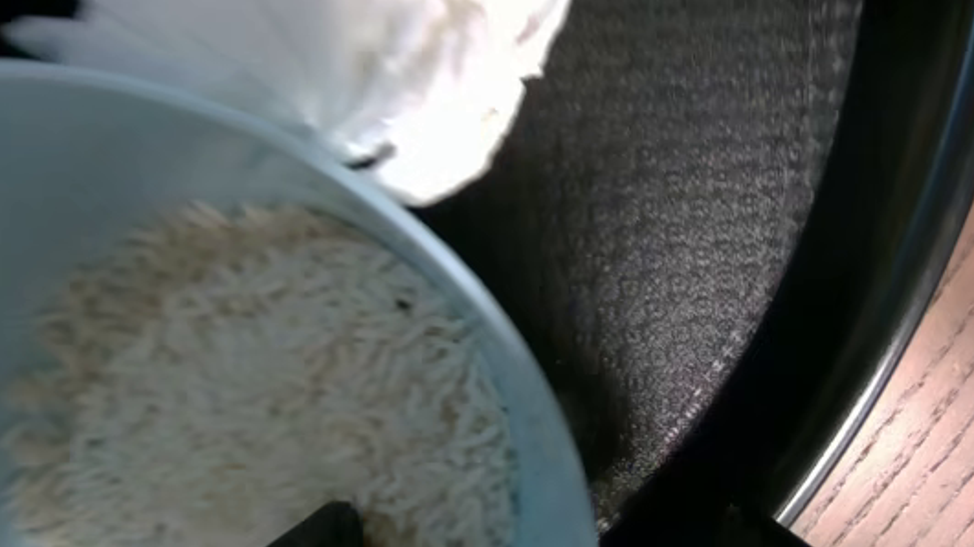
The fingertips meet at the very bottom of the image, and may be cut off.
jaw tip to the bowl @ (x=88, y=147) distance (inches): 3.3
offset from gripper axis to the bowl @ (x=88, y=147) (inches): 2.3 left, then 2.3 up
